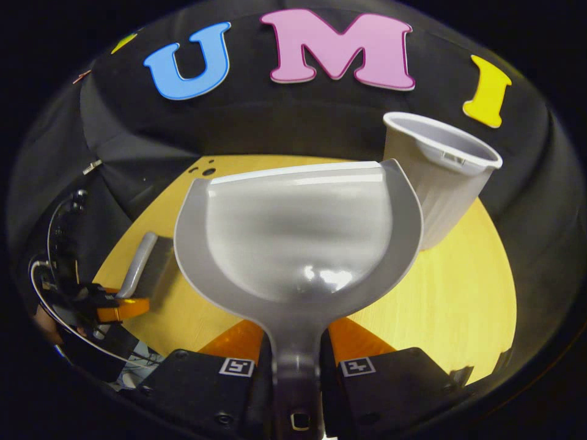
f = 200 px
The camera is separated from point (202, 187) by 7.5 in.
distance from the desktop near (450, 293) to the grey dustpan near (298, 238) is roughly 13.9 in
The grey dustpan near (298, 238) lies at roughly 6.6 in from the camera.
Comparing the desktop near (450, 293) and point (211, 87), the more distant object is point (211, 87).
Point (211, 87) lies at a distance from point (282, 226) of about 22.7 in.
